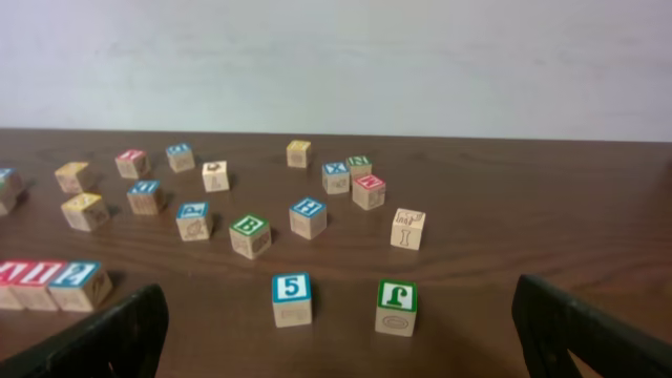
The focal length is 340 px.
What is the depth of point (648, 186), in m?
0.468
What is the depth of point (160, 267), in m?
0.336
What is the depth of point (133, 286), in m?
0.315
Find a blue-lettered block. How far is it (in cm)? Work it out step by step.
Pixel: (80, 287)
Endpoints: (60, 307), (101, 266)
Apparent size = √((101 − 60)² + (307 − 266)²) = 58 px
Real size ≈ 4.6 cm
Depth = focal length × real size ÷ apparent size = 340 × 4.6 ÷ 58 = 27.0 cm
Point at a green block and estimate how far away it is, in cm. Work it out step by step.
Pixel: (397, 292)
Endpoints: (378, 293), (416, 297)
Apparent size = √((416 − 378)² + (297 − 293)²) = 38 px
Real size ≈ 3.0 cm
Depth = focal length × real size ÷ apparent size = 340 × 3.0 ÷ 38 = 26.8 cm
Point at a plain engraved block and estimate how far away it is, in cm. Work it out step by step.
Pixel: (410, 219)
Endpoints: (404, 246), (411, 210)
Apparent size = √((411 − 404)² + (246 − 210)²) = 37 px
Real size ≈ 3.8 cm
Depth = focal length × real size ÷ apparent size = 340 × 3.8 ÷ 37 = 34.9 cm
